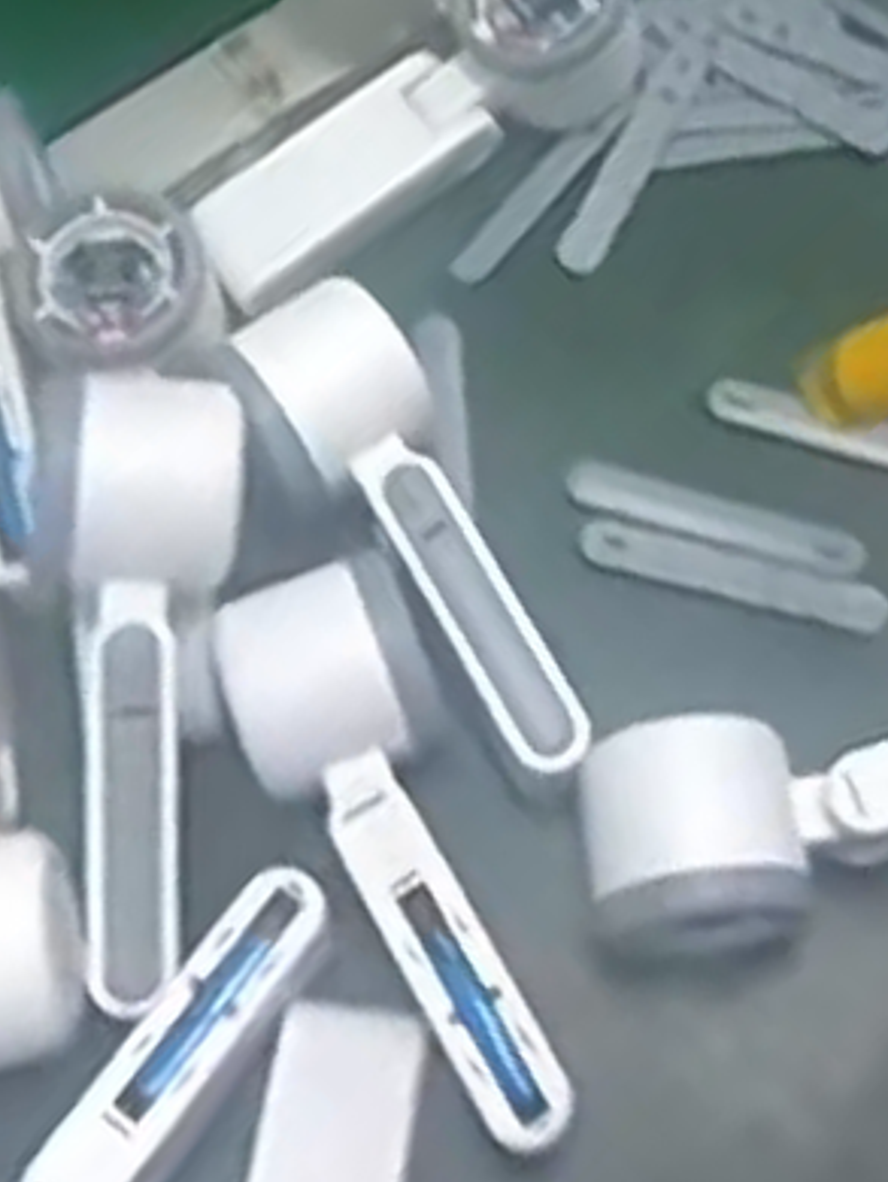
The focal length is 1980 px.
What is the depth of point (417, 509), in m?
0.554
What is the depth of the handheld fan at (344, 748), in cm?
53.9
